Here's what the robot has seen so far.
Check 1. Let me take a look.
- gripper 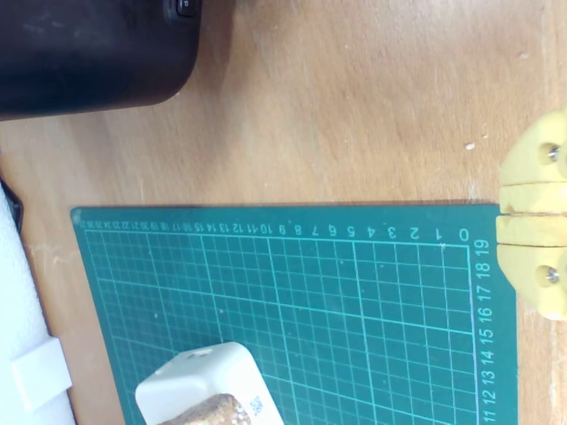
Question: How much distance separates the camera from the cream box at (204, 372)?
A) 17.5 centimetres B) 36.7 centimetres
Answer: B) 36.7 centimetres

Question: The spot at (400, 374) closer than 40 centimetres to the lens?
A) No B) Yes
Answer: B) Yes

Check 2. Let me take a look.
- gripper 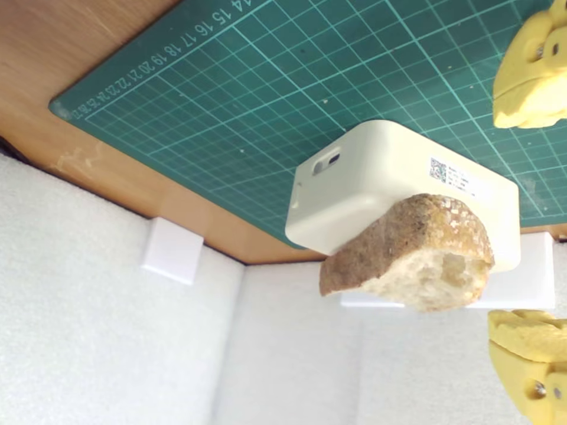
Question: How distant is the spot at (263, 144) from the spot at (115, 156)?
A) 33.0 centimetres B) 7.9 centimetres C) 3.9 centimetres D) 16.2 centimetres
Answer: D) 16.2 centimetres

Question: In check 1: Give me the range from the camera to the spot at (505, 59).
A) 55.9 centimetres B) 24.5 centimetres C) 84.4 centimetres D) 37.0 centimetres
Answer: B) 24.5 centimetres

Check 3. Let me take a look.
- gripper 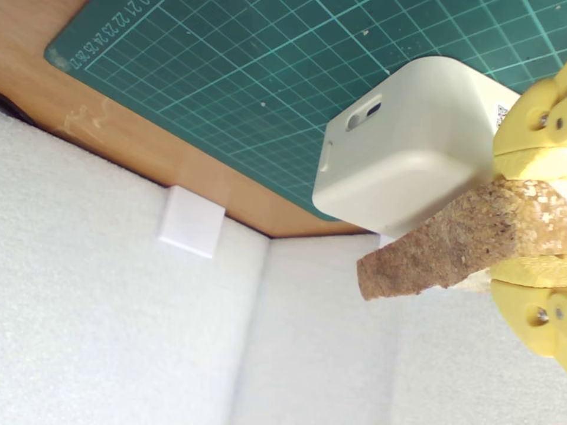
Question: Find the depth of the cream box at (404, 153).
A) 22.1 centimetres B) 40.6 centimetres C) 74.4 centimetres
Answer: A) 22.1 centimetres

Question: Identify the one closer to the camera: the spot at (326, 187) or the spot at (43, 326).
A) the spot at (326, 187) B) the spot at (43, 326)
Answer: A) the spot at (326, 187)

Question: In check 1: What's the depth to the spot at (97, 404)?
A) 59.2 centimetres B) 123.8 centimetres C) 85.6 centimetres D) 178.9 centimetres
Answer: A) 59.2 centimetres

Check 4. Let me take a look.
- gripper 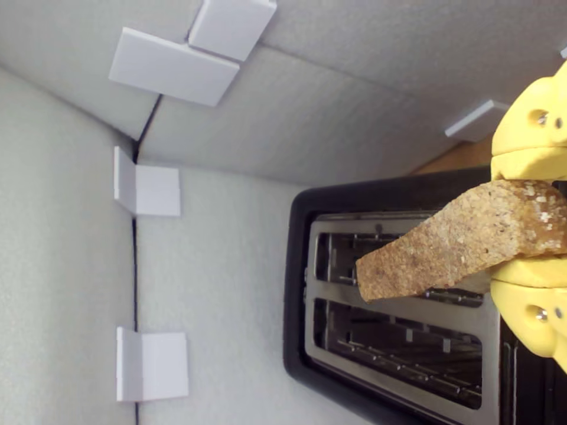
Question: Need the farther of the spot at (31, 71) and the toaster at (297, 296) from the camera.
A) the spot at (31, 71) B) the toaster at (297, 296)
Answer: B) the toaster at (297, 296)

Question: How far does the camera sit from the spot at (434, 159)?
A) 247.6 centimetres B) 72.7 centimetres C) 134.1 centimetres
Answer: B) 72.7 centimetres

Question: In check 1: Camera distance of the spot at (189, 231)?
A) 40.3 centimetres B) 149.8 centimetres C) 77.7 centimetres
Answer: A) 40.3 centimetres

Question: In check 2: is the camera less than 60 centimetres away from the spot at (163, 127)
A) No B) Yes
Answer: B) Yes

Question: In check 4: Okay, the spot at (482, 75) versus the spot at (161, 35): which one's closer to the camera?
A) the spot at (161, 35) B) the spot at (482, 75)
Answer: A) the spot at (161, 35)

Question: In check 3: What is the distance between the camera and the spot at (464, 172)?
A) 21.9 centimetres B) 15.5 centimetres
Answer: A) 21.9 centimetres

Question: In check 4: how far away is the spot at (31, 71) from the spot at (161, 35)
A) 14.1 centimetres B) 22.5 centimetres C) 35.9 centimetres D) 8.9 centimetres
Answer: A) 14.1 centimetres

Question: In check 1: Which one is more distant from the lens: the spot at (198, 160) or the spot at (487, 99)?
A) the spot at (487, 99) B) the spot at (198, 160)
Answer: B) the spot at (198, 160)

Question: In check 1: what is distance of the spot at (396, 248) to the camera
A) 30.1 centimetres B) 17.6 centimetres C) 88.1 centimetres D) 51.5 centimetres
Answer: A) 30.1 centimetres

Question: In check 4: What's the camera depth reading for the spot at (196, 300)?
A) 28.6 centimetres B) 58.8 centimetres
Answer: B) 58.8 centimetres

